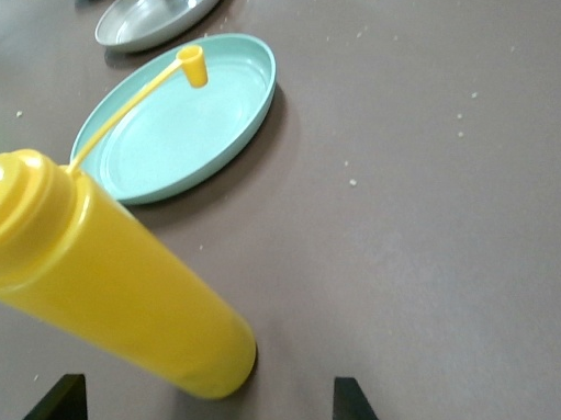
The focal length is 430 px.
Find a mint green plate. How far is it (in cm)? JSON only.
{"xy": [184, 132], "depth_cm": 36.8}
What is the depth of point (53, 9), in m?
0.81
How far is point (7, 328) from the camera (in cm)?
32.1
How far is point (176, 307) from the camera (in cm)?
16.0
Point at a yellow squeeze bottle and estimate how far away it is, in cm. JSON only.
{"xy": [43, 238], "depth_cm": 11.3}
